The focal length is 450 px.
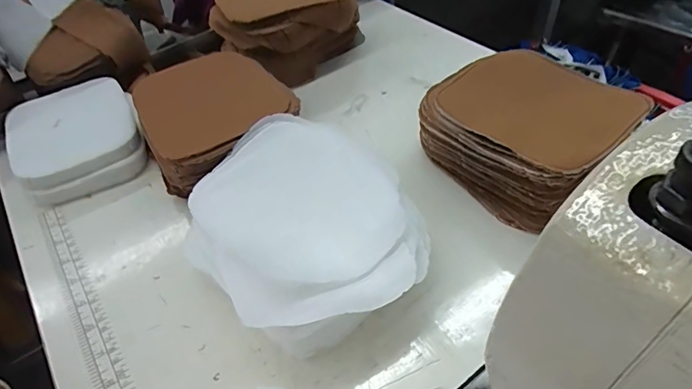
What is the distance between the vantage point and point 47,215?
416 mm

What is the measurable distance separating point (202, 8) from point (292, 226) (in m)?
0.472

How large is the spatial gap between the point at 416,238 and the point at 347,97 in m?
0.248

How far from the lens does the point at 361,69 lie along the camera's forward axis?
54.6cm

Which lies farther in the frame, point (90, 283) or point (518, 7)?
point (518, 7)

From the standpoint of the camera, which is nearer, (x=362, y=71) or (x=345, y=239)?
(x=345, y=239)

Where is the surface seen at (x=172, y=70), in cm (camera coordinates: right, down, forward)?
(-17.7, -12.6, 45.8)

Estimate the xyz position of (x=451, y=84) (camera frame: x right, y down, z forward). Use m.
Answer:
(0.094, -0.098, 0.405)

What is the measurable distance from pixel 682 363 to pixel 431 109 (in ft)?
1.058

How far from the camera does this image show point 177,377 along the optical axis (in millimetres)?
299

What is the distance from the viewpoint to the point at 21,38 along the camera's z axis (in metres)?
0.504

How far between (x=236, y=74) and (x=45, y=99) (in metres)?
0.215

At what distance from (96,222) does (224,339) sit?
19.5cm

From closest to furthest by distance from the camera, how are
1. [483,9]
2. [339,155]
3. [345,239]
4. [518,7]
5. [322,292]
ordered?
[322,292], [345,239], [339,155], [518,7], [483,9]

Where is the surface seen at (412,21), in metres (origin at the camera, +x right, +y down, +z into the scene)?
(0.091, -0.239, 0.626)

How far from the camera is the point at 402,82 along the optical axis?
1.731ft

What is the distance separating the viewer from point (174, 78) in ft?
1.508

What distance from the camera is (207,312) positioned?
329mm

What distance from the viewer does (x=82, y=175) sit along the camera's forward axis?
0.418 metres

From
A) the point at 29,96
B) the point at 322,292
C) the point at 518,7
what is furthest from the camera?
the point at 518,7

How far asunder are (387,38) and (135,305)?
442mm

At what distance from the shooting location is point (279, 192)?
336mm
